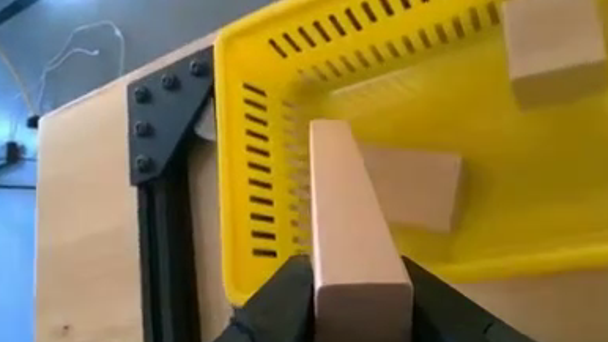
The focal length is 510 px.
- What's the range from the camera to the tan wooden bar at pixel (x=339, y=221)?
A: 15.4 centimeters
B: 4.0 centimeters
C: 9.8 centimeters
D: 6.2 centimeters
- C
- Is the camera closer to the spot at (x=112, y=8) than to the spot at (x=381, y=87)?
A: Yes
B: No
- B
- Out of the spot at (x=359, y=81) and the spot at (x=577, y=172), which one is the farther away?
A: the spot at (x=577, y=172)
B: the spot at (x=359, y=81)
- B
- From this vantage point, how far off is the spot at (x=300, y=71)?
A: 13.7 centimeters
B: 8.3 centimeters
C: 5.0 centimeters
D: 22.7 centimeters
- D
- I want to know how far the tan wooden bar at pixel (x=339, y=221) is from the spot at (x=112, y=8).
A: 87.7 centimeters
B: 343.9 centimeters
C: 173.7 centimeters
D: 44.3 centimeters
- C
